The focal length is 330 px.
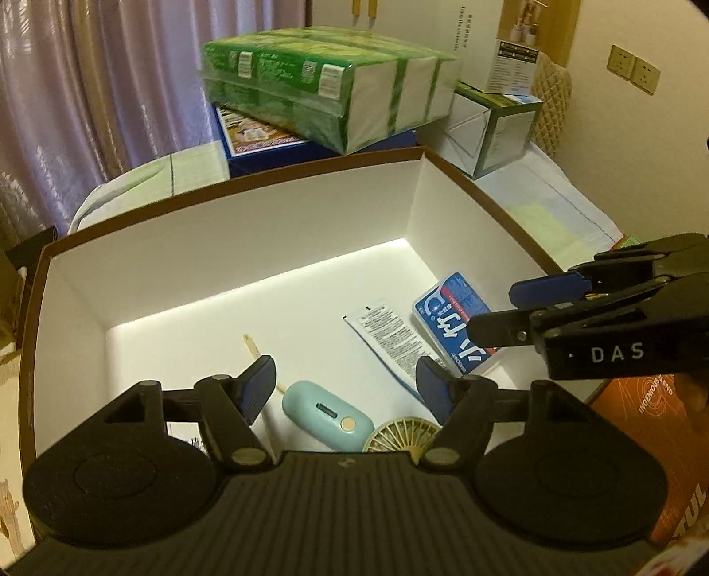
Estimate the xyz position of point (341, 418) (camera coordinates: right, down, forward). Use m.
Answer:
(-0.003, 0.091, 0.208)

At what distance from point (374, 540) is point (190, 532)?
0.097ft

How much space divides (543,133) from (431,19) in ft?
1.478

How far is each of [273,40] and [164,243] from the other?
0.279 metres

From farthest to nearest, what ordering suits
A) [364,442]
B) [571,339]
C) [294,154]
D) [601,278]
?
1. [294,154]
2. [364,442]
3. [601,278]
4. [571,339]

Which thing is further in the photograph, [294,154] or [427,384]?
[294,154]

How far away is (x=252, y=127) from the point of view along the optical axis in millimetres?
349

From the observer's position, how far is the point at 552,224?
0.419 m

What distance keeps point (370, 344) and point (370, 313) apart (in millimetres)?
33

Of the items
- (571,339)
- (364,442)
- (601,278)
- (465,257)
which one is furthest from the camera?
(465,257)

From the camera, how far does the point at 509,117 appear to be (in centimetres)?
41.4

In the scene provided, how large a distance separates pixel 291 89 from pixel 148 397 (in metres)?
0.304

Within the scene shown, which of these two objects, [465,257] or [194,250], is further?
[465,257]

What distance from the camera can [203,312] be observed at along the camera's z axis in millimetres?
287

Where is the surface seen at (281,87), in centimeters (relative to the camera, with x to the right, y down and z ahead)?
(-6.6, -19.7, 29.0)

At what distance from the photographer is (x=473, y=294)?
0.258 m

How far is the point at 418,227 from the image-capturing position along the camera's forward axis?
33.5cm

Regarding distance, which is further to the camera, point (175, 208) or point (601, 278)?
point (175, 208)

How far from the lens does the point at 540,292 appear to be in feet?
0.580

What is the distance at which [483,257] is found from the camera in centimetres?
26.0

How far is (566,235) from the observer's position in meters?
0.404

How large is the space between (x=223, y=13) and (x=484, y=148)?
3.553 feet

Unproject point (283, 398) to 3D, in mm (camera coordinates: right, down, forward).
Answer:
(-45, 83, 221)
